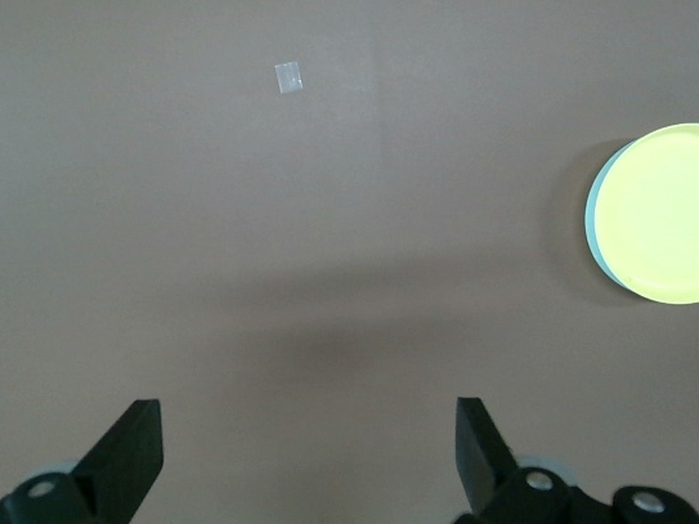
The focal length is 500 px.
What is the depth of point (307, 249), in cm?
54.8
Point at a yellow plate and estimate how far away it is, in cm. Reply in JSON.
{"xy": [672, 201], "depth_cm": 52.4}
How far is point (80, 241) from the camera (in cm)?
55.2
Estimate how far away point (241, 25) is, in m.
0.522
